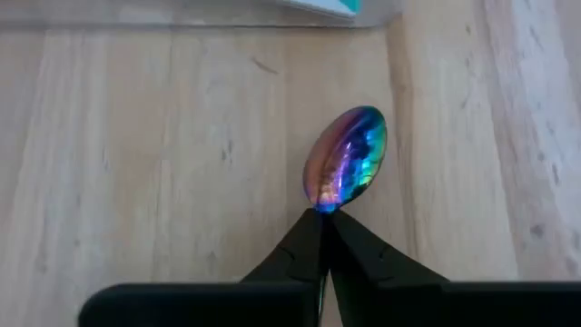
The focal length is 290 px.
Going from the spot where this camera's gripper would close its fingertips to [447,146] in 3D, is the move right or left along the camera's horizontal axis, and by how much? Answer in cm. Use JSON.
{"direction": "right", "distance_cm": 5.1}

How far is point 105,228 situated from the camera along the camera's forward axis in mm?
97

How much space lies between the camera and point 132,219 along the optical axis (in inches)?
3.88

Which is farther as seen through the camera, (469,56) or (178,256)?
(469,56)

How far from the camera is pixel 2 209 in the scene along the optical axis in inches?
3.66

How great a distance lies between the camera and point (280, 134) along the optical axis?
10.9 centimetres

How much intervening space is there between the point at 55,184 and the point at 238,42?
0.081m

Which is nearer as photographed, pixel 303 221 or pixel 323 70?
pixel 303 221

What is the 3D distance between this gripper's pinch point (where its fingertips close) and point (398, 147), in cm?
4.1

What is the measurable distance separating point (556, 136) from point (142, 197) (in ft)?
0.547

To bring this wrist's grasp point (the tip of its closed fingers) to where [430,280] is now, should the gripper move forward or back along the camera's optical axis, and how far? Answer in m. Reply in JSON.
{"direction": "back", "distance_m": 0.053}

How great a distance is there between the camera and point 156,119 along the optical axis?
104 millimetres

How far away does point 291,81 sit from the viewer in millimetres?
113

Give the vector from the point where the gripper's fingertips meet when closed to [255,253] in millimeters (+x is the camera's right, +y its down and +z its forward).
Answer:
(-23, 11, -8)

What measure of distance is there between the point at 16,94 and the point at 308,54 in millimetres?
103

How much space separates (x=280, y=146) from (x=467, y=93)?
81 mm

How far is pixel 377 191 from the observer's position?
0.110m

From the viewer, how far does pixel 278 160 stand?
108 millimetres

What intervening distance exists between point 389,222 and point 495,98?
70 mm

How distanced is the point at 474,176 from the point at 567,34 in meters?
0.083

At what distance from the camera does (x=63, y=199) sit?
0.316 ft

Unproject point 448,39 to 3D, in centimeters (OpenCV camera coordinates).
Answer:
(6.6, -5.4, 12.3)

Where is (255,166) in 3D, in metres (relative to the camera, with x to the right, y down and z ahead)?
(-0.013, 0.000, 0.106)

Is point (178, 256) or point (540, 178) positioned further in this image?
point (540, 178)

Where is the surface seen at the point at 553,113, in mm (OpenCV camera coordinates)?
(112, -22, 124)
